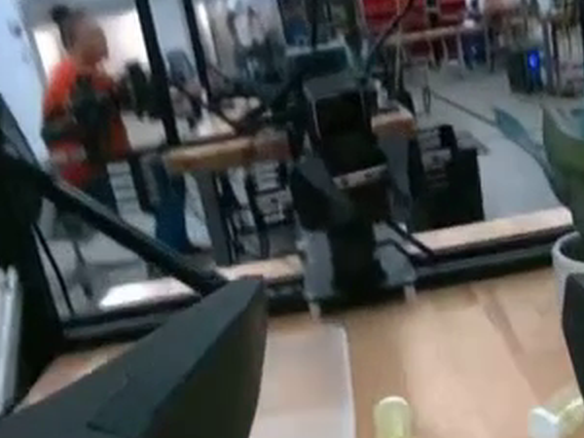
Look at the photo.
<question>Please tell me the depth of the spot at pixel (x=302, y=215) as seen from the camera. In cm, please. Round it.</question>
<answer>It's 55 centimeters away.</answer>
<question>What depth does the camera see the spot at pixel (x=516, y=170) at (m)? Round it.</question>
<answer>Close to 3.36 meters.</answer>
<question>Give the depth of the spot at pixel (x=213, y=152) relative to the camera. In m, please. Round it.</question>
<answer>1.80 meters.</answer>
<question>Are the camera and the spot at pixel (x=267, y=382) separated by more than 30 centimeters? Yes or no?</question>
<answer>yes</answer>
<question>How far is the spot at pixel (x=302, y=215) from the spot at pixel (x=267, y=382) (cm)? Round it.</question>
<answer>The distance is about 16 centimeters.</answer>
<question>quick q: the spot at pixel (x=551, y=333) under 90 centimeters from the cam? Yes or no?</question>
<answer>yes</answer>
